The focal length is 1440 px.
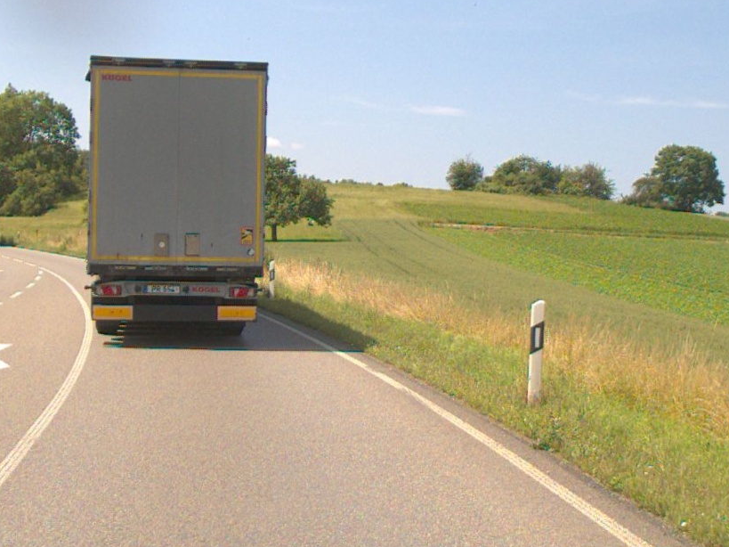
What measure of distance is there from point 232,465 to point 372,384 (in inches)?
240

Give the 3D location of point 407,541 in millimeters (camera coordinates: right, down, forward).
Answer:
(219, 1321, 7485)

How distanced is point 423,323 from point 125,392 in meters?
9.71

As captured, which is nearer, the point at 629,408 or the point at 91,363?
the point at 629,408

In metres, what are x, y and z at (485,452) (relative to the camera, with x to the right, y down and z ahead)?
(0.90, 1.27, 10.79)

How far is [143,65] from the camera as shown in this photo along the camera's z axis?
65.4ft

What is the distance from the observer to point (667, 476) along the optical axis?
371 inches

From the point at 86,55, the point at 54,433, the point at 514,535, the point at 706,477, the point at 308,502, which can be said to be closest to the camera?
the point at 514,535

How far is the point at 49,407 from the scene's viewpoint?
13168 mm

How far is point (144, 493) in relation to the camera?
8.84 m

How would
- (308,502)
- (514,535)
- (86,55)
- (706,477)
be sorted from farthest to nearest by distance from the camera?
(86,55) > (706,477) > (308,502) > (514,535)

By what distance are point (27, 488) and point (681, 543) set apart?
13.2 ft

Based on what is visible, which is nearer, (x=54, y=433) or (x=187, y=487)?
(x=187, y=487)

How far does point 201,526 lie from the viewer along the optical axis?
7.90 m

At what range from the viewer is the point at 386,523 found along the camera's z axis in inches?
310

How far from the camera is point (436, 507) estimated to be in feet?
28.2

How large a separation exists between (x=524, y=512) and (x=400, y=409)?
16.8ft

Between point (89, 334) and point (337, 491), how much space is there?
14.4 metres

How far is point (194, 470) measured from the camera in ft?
31.8

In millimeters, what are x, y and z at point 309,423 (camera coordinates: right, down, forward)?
(-480, 1244, 12541)

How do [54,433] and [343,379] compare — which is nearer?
[54,433]

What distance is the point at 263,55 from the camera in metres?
20.1

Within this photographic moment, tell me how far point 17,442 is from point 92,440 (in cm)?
57
